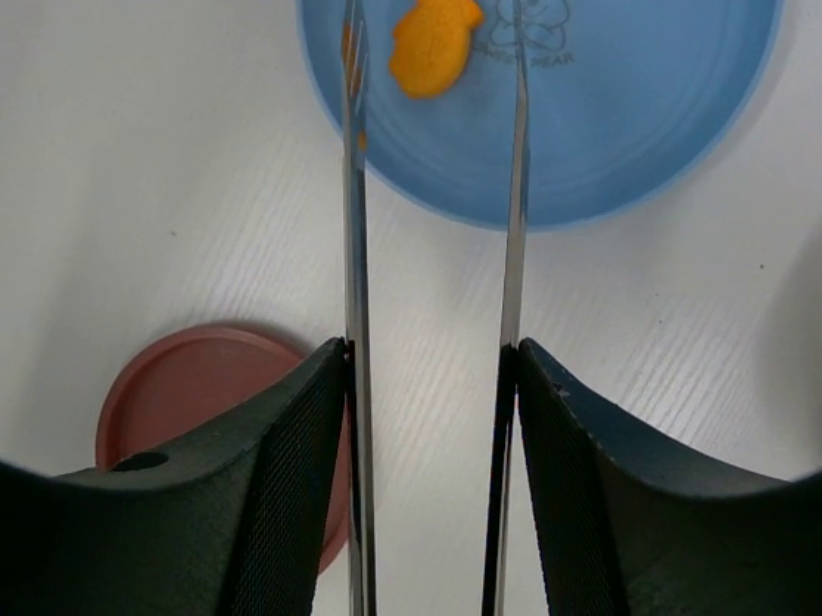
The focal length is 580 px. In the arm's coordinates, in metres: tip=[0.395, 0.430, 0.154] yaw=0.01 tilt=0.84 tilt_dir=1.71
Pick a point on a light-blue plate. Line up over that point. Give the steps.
Light-blue plate: at (651, 3)
Spot straight below the gripper: (468, 298)
Offset right in the picture ~ 0.080 m
Offset up in the picture ~ 0.133 m
Picture right, in the arm's axes = (cos(yaw), sin(yaw)) = (cos(0.01), sin(0.01)) = (1.000, 0.010)
Picture up, in the arm's axes = (-sin(yaw), cos(yaw)) = (-0.010, 1.000)
Move = offset right * picture right + offset up * picture up = 0.080 * (1.000, 0.010) + 0.133 * (-0.010, 1.000) = (0.079, 0.134) m
Target = tip + move = (0.395, 0.430) + (0.079, 0.134) = (0.474, 0.564) m
Length of the move = sqrt(0.079**2 + 0.134**2) = 0.156 m
Lined up to begin with (within 0.02 m)? 0.156 >= 0.02, so no
